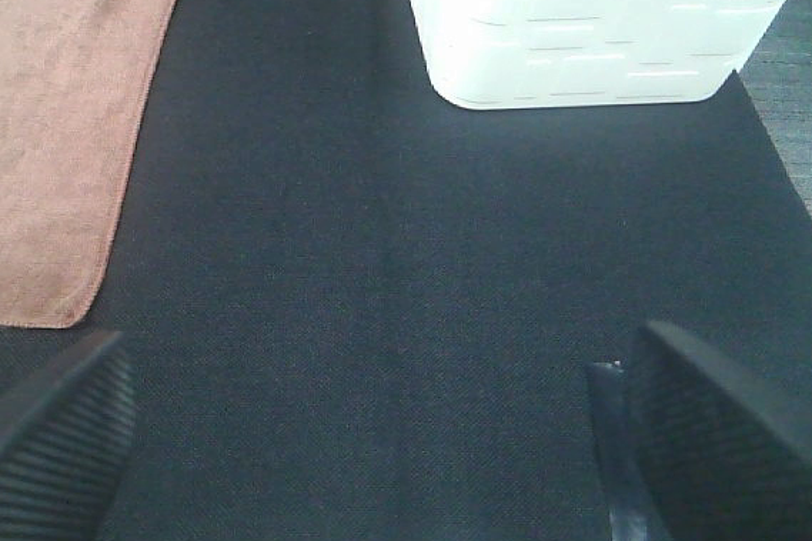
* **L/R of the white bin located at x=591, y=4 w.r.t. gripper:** Right.
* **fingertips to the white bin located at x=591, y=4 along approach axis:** 316 mm.
